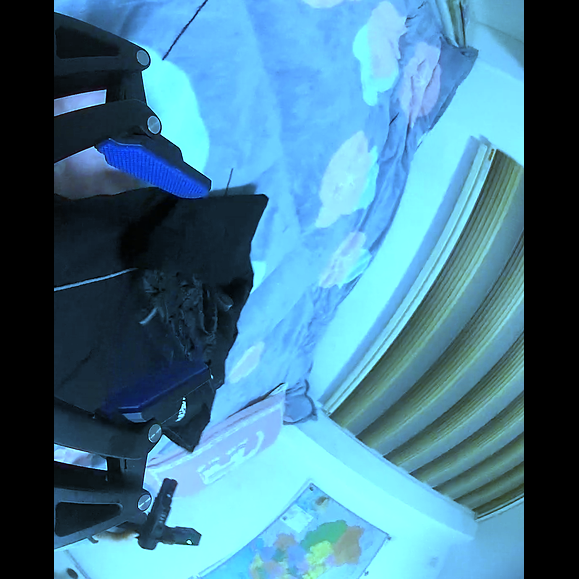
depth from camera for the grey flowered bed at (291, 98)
roughly 28.1cm
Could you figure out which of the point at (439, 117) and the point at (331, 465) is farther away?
the point at (331, 465)
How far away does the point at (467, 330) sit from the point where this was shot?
roughly 75.3cm
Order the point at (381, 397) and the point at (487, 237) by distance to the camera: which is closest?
the point at (487, 237)
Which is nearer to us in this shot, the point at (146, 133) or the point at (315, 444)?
the point at (146, 133)
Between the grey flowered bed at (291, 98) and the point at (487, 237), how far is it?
roughly 73.0cm
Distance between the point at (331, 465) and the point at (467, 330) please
roughly 96.9cm
